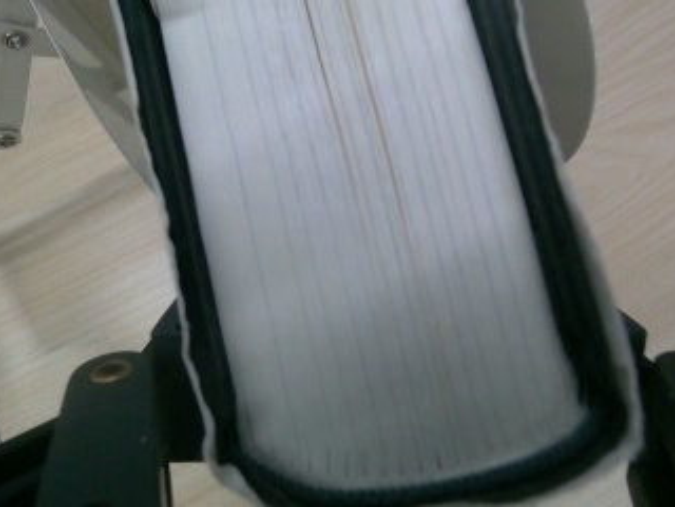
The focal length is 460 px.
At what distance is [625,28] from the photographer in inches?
10.90

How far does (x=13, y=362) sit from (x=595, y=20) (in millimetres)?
391

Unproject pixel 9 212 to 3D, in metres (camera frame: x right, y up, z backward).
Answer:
(-0.188, 0.024, -0.259)

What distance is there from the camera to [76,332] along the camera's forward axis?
0.25 meters

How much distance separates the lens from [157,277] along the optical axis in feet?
0.83

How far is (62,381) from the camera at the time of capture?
24.5 cm

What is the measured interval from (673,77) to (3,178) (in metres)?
0.40

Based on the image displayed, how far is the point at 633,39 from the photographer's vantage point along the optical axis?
27.6 centimetres

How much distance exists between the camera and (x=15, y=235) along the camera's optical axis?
257mm

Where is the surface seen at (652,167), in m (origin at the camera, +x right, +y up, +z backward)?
(0.182, 0.049, -0.264)

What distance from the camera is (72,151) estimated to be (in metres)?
0.26

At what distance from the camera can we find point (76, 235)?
25.7cm

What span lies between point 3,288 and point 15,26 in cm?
15.7

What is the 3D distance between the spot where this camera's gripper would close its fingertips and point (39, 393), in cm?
22.5

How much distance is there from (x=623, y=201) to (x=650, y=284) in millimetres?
48

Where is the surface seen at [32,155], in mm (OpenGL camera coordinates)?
(-178, 57, -264)

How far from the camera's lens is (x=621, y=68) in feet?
0.90

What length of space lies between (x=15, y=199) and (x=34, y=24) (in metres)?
0.14

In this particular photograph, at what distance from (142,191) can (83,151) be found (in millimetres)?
44
